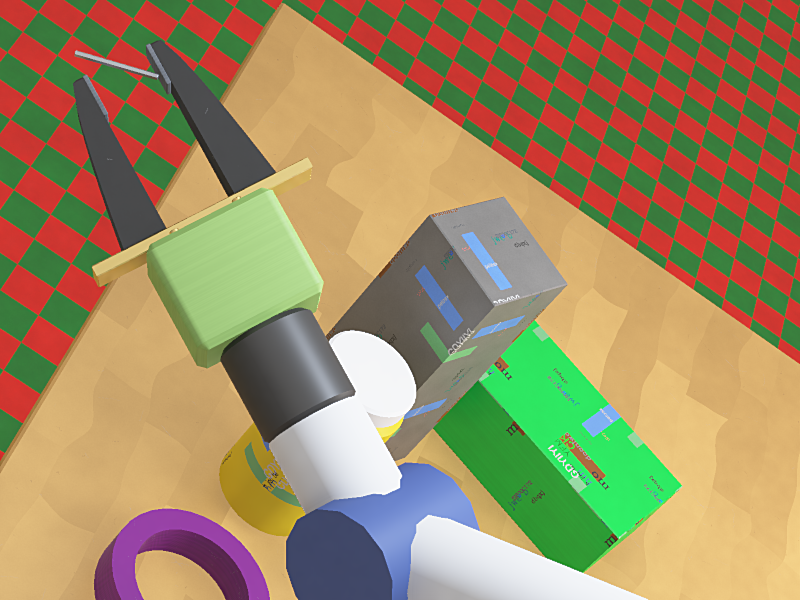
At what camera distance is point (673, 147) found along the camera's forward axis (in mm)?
3289

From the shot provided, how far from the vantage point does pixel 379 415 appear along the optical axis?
4.618 ft

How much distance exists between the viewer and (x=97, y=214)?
8.463ft

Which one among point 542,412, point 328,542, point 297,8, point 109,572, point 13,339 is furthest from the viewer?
point 297,8

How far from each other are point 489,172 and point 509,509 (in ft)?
1.115

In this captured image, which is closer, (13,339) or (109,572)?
(109,572)

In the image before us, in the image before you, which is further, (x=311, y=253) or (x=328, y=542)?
(x=311, y=253)

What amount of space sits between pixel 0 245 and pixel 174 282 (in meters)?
1.380

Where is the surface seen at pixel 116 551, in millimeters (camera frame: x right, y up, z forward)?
(-165, -147, 1384)

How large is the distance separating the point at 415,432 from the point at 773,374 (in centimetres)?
44.2

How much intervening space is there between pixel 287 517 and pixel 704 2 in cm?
225.8

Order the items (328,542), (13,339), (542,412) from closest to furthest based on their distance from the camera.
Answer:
1. (328,542)
2. (542,412)
3. (13,339)

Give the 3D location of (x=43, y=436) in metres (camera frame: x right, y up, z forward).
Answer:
(-0.217, -0.083, 1.441)

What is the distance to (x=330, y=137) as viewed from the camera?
177.7cm

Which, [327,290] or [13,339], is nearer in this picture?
[327,290]

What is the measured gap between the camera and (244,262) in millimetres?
1133

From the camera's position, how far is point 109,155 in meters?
1.155

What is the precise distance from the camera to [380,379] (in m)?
1.425

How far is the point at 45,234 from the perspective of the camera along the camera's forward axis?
2.517 m

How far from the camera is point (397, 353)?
1448mm

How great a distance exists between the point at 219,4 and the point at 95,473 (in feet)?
5.113

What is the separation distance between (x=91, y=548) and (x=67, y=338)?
3.449 feet

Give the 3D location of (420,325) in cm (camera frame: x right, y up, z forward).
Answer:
(1.3, -1.6, 147.1)
